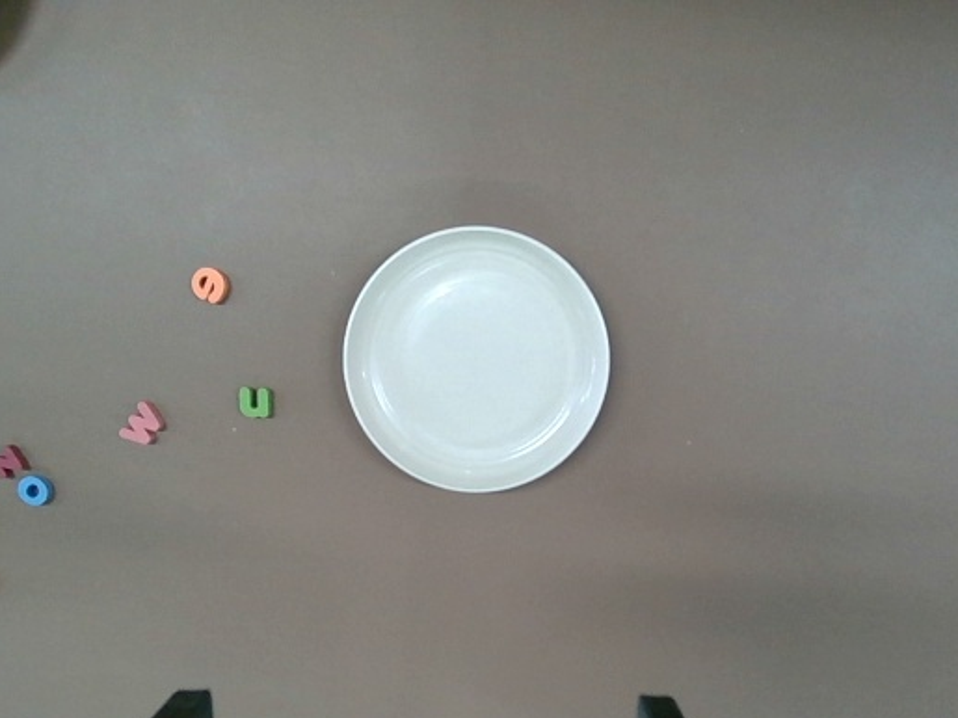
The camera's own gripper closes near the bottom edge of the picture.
the plate at pixel <477, 348> relative to gripper - 13 millimetres right; 91 millimetres up; 404 millimetres forward
